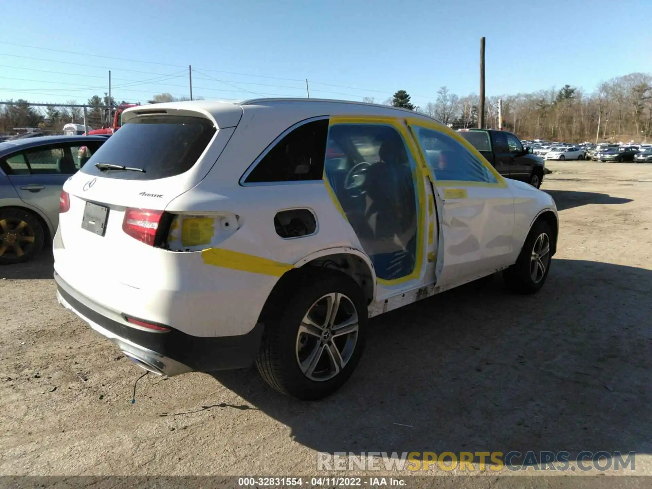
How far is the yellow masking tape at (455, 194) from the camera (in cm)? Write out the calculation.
Opposite edges: (443, 194), (467, 193)
True size ≈ 18.9 cm
Size in the image = √((467 - 443)² + (194 - 193)²) = 24 px
Focal length ≈ 490 px
Depth = focal length × true size / size in the image = 490 × 18.9 / 24 = 385.9 cm
